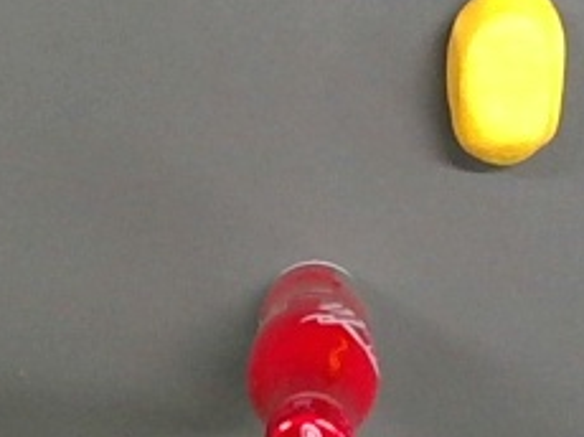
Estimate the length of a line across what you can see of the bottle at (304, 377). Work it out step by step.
Real size ≈ 4.7 cm
Edges: (250, 377), (377, 377)
Size in pixels = 377 - 250 = 127 px
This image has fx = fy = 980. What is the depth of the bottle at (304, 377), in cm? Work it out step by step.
Distance = focal length * real size / size in pixels = 980 * 4.7 / 127 = 36.3 cm
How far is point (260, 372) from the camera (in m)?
0.368
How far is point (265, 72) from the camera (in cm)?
46.8
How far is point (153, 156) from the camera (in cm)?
47.6
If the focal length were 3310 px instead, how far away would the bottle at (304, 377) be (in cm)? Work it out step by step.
Distance = focal length * real size / size in pixels = 3310 * 4.7 / 127 = 122.5 cm
